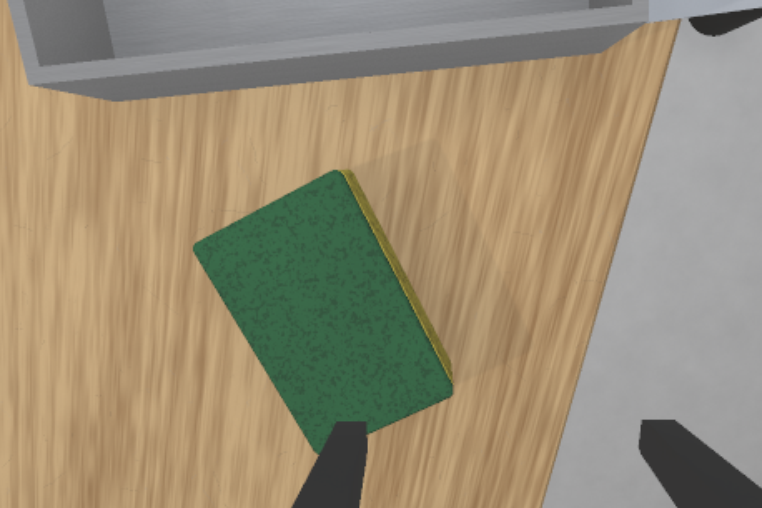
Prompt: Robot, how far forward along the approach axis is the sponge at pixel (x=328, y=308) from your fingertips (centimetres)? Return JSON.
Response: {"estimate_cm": 10.9}

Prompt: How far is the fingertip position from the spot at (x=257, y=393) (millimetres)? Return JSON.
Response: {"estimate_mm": 188}

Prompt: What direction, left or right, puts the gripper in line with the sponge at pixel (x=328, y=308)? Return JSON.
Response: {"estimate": "left"}

